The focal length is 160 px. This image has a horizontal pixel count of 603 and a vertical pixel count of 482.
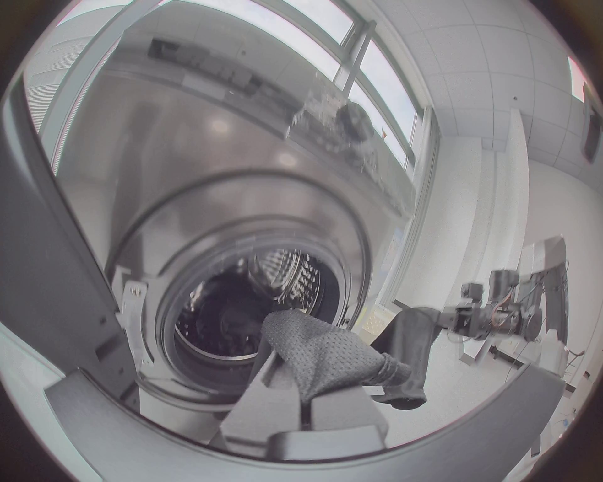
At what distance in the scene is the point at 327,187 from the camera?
7.94 inches

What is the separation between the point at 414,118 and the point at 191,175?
2831 mm

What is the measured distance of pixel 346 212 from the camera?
0.236 m

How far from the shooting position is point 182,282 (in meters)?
0.139

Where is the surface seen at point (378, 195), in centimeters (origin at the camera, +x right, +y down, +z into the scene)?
(13.1, -7.7, 25.7)

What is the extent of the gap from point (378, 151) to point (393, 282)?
2020 mm

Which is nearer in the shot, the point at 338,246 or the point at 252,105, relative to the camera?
the point at 252,105

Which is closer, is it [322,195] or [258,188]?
[258,188]

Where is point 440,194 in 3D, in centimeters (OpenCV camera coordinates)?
(203.7, -67.7, 187.4)

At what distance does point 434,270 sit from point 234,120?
2627mm

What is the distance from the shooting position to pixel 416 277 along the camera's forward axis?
6.588 ft

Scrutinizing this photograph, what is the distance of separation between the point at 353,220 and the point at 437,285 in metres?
2.437

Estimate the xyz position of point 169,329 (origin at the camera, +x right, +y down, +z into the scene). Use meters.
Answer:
(-0.151, 0.102, 0.140)

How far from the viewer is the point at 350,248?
0.893 feet

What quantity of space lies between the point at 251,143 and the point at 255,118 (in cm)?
2.4

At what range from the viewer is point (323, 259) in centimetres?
23.6

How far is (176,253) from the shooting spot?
13.3cm

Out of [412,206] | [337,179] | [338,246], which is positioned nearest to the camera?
[337,179]

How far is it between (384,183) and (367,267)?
168mm

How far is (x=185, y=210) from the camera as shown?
0.128m

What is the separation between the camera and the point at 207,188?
0.131 meters

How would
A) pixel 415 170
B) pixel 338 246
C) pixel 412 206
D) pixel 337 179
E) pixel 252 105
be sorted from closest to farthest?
pixel 252 105 < pixel 337 179 < pixel 338 246 < pixel 412 206 < pixel 415 170

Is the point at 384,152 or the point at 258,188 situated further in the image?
the point at 384,152
